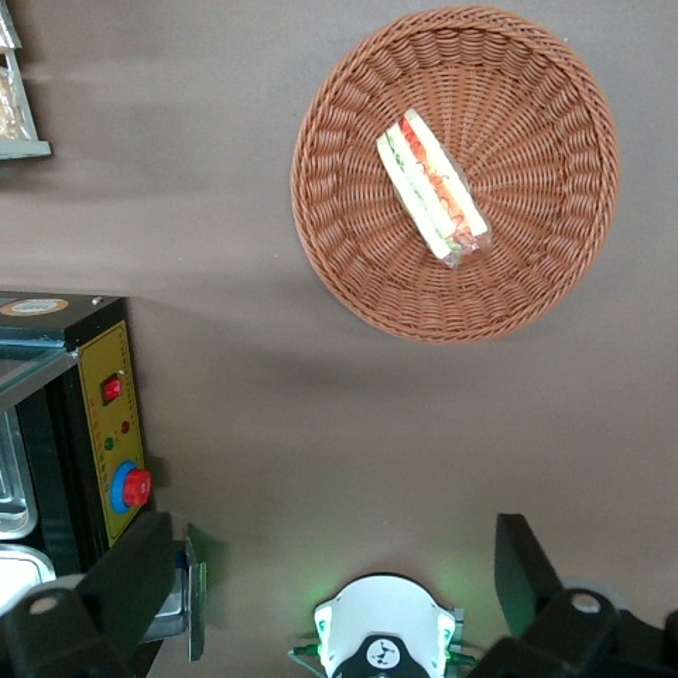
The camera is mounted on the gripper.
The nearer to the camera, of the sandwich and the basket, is the sandwich.
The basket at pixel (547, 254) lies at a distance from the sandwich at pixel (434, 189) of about 15.2 cm.
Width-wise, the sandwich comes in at 5.1 cm.
